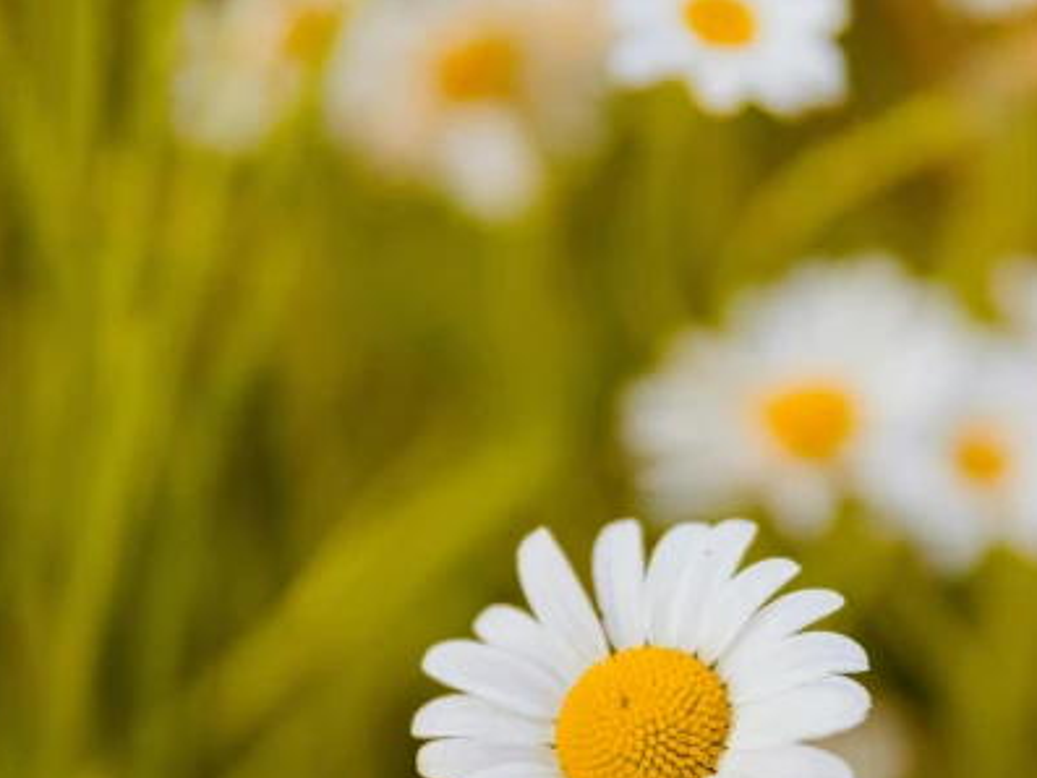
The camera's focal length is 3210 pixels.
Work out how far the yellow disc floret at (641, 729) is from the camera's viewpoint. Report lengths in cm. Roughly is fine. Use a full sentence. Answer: The yellow disc floret at (641, 729) is at a depth of 29 cm.
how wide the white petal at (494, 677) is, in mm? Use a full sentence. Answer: The white petal at (494, 677) has a width of 5 mm.
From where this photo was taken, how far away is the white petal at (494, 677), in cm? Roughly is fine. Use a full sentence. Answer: The white petal at (494, 677) appears at a camera distance of 30 cm.
